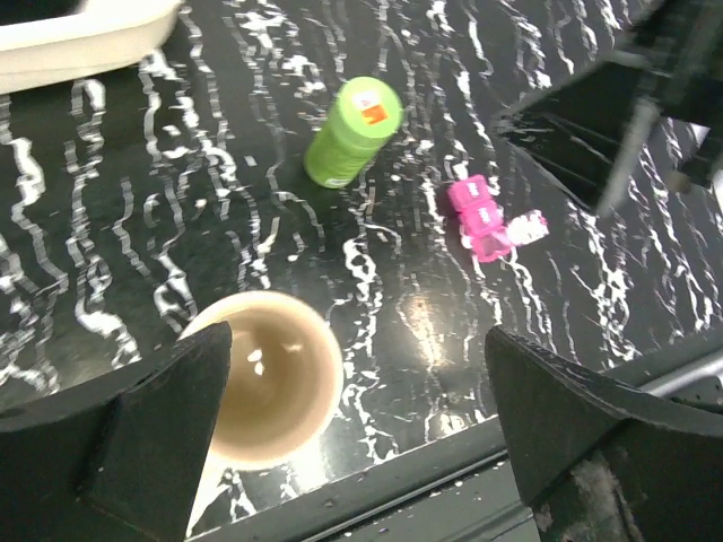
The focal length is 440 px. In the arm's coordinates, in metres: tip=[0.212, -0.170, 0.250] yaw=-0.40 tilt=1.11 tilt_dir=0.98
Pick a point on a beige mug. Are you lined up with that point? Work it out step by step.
Beige mug: at (285, 384)
Going straight down, the gripper lands at: (260, 352)
Gap right in the image ≈ 0.017 m
Gap up in the image ≈ -0.025 m
Image right, in the arm's axes = (cos(yaw), sin(yaw)) = (cos(-0.40), sin(-0.40)) = (0.921, -0.389)
Image up, in the arm's axes = (-sin(yaw), cos(yaw)) = (0.389, 0.921)
Move = gap right × image right + gap up × image up = 0.017 × (0.921, -0.389) + (-0.025) × (0.389, 0.921) = (0.006, -0.030) m
New position = tip + move = (0.212, -0.170) + (0.006, -0.030) = (0.218, -0.200) m
Distance to move = √(0.006² + (-0.030)²) = 0.031 m
Lined up (within 0.02 m)? 0.031 ≥ 0.02, so no
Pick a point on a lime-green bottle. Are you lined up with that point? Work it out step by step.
Lime-green bottle: at (365, 113)
Going straight down, the gripper lands at: (260, 352)
Gap right in the image ≈ 0.051 m
Gap up in the image ≈ 0.170 m
Image right, in the arm's axes = (cos(yaw), sin(yaw)) = (cos(-0.40), sin(-0.40)) = (0.921, -0.389)
Image up, in the arm's axes = (-sin(yaw), cos(yaw)) = (0.389, 0.921)
Move = gap right × image right + gap up × image up = 0.051 × (0.921, -0.389) + 0.170 × (0.389, 0.921) = (0.113, 0.137) m
New position = tip + move = (0.212, -0.170) + (0.113, 0.137) = (0.325, -0.033) m
Distance to move = √(0.113² + 0.137²) = 0.178 m
Lined up (within 0.02 m)? 0.178 ≥ 0.02, so no
